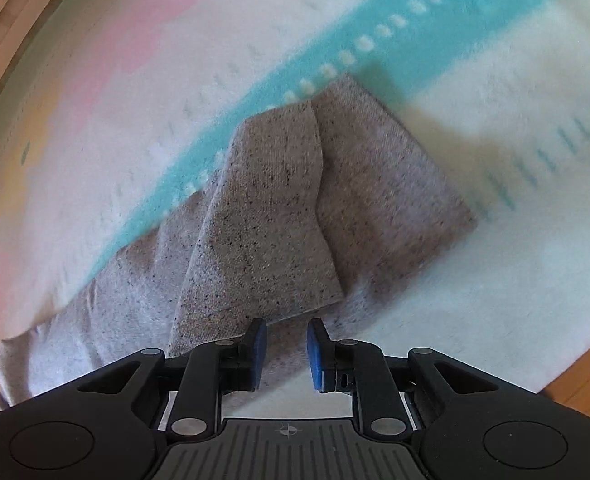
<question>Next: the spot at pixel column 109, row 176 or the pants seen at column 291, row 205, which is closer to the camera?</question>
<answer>Closer: the pants seen at column 291, row 205</answer>
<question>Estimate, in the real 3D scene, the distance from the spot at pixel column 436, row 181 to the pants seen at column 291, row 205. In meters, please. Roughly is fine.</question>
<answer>Approximately 0.08 m.</answer>
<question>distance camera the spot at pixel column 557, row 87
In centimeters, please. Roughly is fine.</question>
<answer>Looks like 14 cm.</answer>
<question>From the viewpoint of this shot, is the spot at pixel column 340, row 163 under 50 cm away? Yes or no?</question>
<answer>yes</answer>
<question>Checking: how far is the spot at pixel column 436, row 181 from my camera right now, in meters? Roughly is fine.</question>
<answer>It's 0.17 m away.</answer>
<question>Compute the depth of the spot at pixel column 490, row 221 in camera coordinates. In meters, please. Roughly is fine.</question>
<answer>Depth: 0.16 m.</answer>
